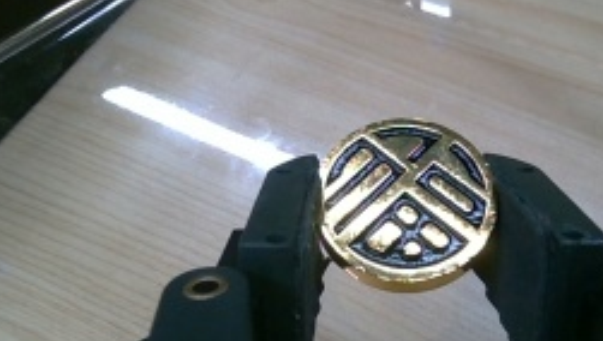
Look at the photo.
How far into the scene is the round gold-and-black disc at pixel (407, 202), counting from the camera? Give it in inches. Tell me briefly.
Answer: 3.5in, roughly.
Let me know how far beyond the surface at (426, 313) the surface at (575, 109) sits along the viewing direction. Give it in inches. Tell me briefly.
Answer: Around 1.1in, I think.
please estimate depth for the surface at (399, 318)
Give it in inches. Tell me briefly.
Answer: Around 6.2in.
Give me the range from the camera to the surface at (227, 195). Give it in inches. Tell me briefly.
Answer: 7.3in.
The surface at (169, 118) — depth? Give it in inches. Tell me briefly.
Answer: Its depth is about 8.1in.
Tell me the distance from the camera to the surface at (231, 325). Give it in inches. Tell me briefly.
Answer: About 2.5in from the camera.
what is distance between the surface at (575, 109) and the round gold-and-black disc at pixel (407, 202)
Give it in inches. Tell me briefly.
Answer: Roughly 5.1in in a straight line.
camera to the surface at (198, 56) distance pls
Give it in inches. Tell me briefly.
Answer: Roughly 8.7in from the viewpoint.
